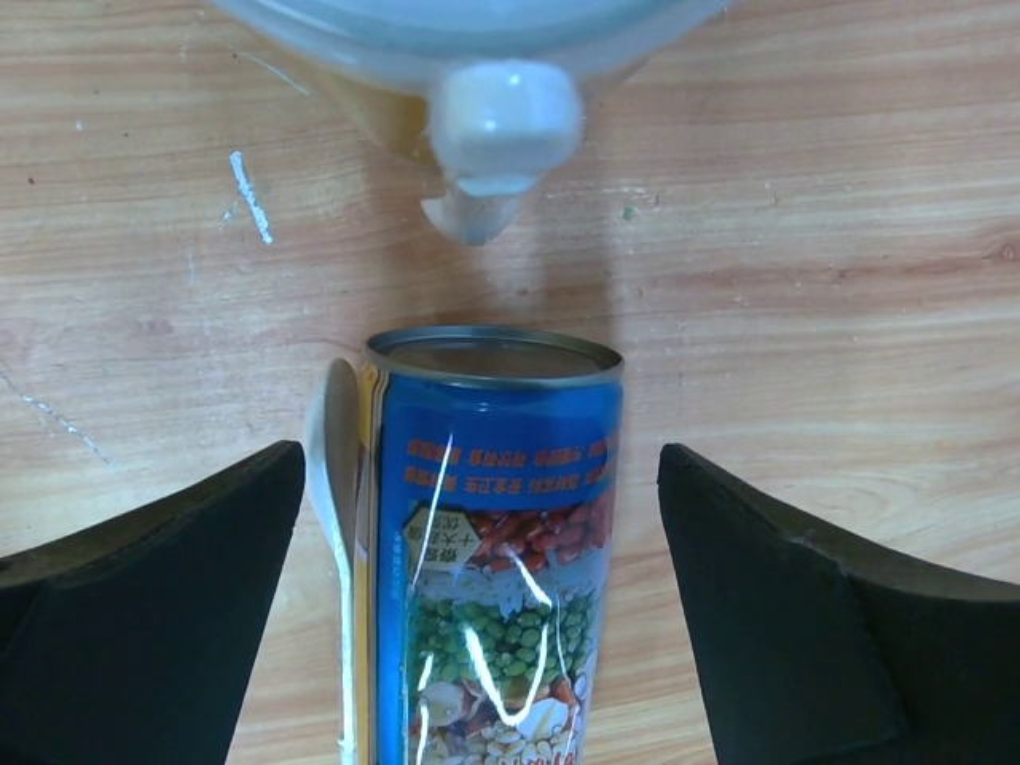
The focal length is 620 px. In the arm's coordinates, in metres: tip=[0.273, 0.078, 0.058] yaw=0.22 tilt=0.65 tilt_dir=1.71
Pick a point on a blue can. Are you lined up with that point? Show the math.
Blue can: pixel (490, 423)
Where the gripper would land if it went straight down: (478, 459)
Error right in the image ≈ 0.002 m
Error up in the image ≈ 0.015 m
Image right, in the arm's axes = (cos(yaw), sin(yaw)) = (cos(0.22), sin(0.22)) = (0.976, 0.218)
Image up, in the arm's axes = (-sin(yaw), cos(yaw)) = (-0.218, 0.976)
Move = error right · image right + error up · image up = 0.002 · (0.976, 0.218) + 0.015 · (-0.218, 0.976) = (-0.001, 0.015) m
Goal = tip + move = (0.273, 0.078) + (-0.001, 0.015) = (0.272, 0.093) m
Length of the move = √((-0.001)² + 0.015²) = 0.015 m
Lined up (within 0.02 m)? 0.015 < 0.02, so yes
